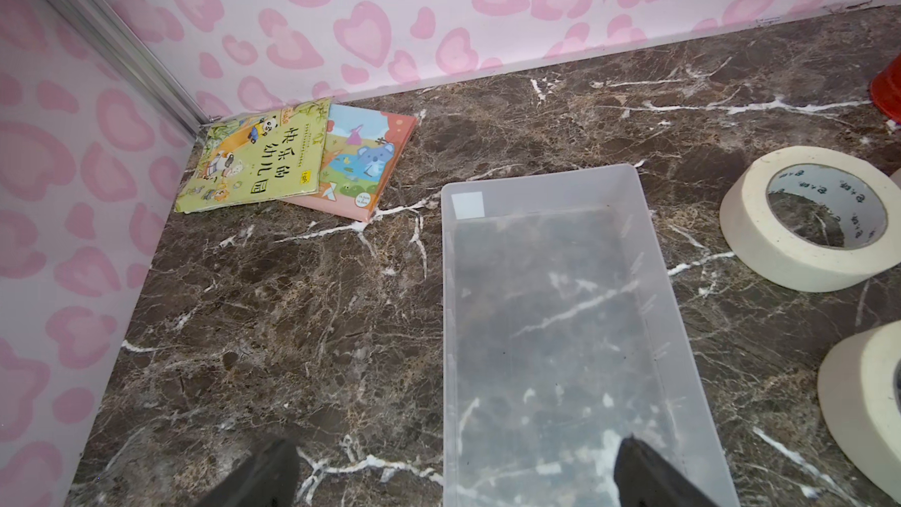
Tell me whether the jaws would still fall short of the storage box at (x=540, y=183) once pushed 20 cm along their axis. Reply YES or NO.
YES
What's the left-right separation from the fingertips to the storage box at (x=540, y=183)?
right 7.7 cm
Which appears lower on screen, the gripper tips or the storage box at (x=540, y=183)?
the gripper tips
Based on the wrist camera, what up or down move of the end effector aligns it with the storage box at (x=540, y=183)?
up 0.6 cm
